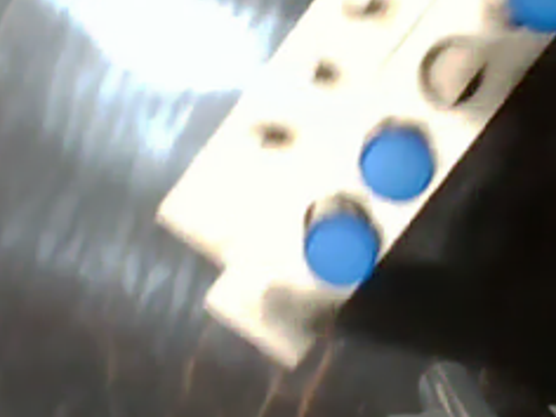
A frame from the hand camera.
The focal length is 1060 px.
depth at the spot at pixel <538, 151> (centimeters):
39.9
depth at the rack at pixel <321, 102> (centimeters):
38.7
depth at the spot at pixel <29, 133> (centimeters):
40.1
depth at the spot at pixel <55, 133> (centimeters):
40.1
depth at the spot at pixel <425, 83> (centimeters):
31.6
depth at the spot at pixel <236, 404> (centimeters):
41.3
